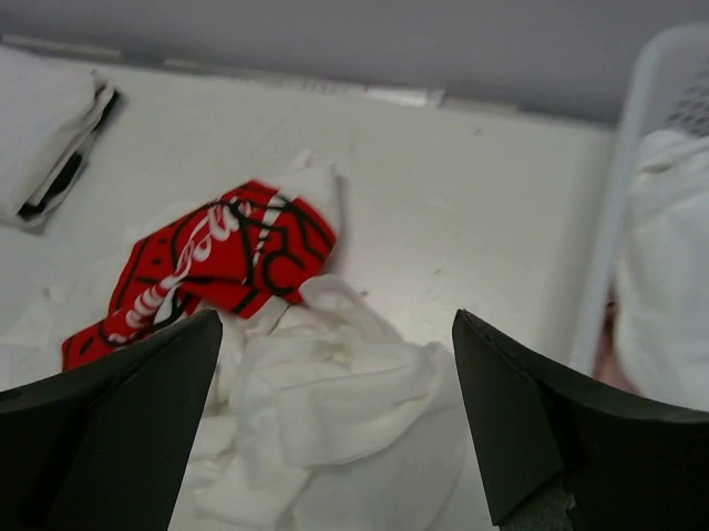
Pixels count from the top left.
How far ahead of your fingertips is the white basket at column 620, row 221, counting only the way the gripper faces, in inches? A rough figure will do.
5 in

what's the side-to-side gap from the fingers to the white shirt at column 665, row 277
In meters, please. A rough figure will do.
right 0.20 m

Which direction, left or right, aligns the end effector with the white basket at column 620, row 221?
right

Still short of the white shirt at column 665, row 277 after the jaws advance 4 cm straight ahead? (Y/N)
Y

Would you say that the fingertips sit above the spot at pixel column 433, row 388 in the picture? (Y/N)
Y

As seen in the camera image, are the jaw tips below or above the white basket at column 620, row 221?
below

